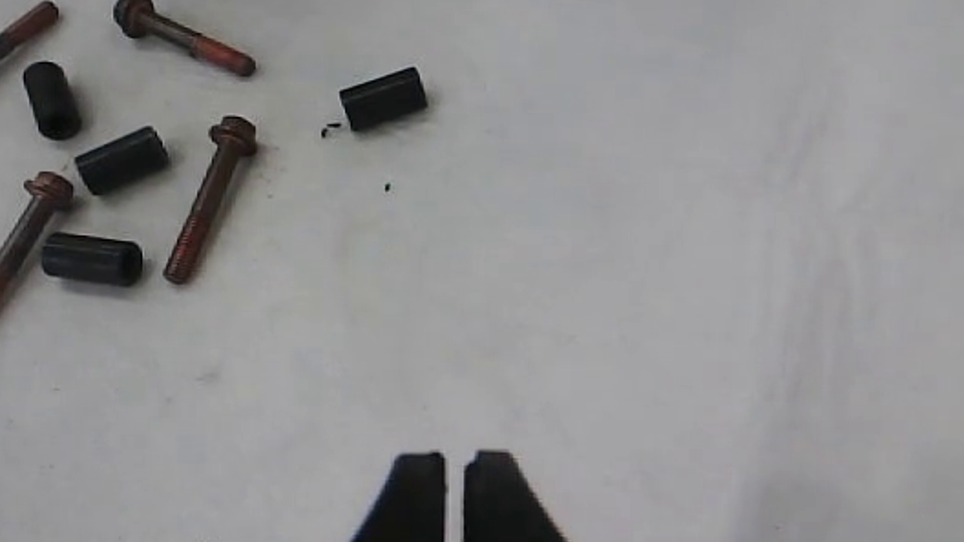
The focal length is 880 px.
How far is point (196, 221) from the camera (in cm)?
35.5
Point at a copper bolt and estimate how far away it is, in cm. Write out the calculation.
Location: (137, 17)
Edge pixels: (118, 5), (241, 76)
Size in pixels = √((241 − 118)² + (76 − 5)²) = 142 px
Actual size ≈ 6.9 cm
Distance from the camera = focal length × actual size ÷ size in pixels = 880 × 6.9 ÷ 142 = 42.8 cm
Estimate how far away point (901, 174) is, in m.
0.335
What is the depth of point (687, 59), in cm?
37.6
